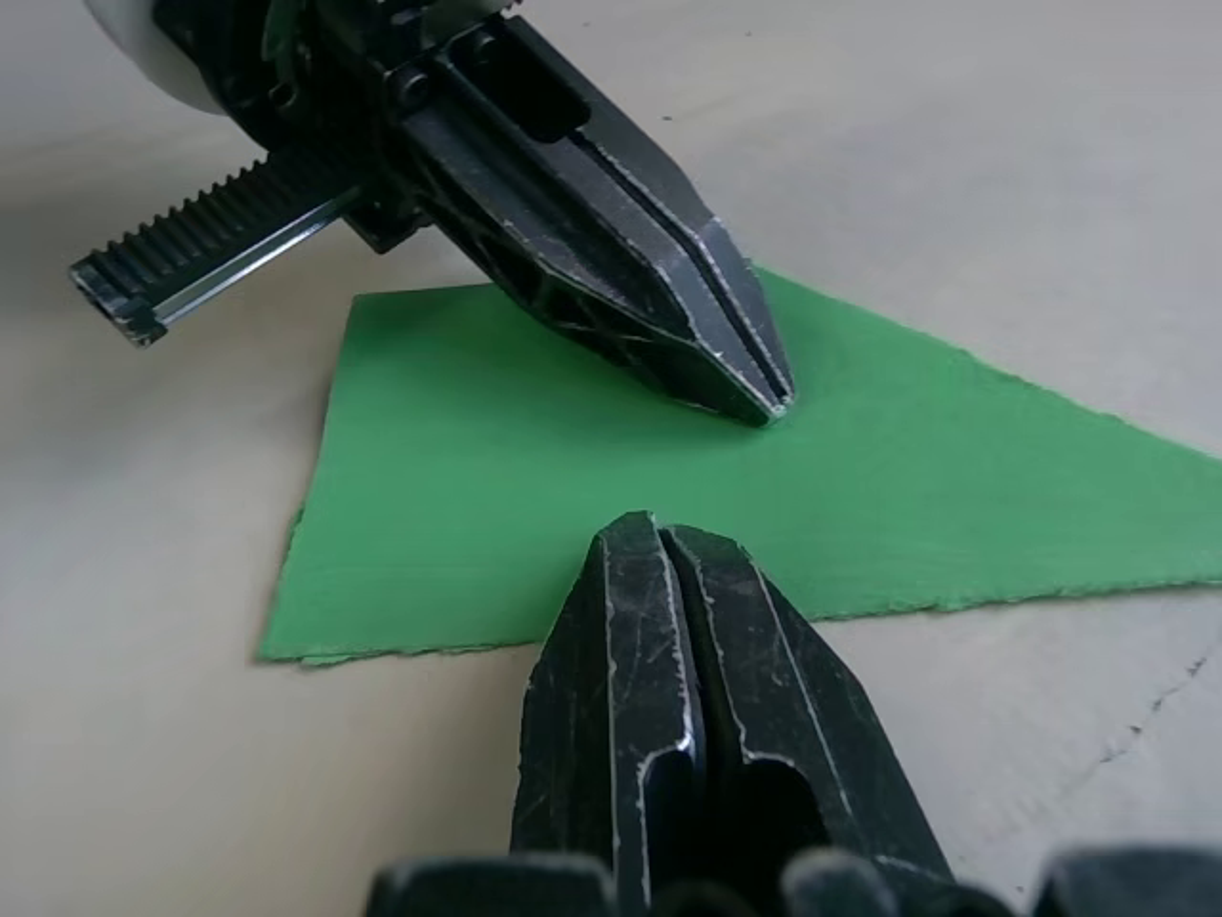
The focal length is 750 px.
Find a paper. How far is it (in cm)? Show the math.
Pixel: (927, 478)
Edges: (313, 480), (1105, 416)
Size in pixels = sqrt((1105 - 313)^2 + (480 - 416)^2) = 795 px
Actual size ≈ 13.0 cm
Distance = focal length * actual size / size in pixels = 750 * 13.0 / 795 = 12.3 cm
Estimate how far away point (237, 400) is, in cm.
14.7
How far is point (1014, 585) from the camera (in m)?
0.101
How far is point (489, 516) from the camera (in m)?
0.119
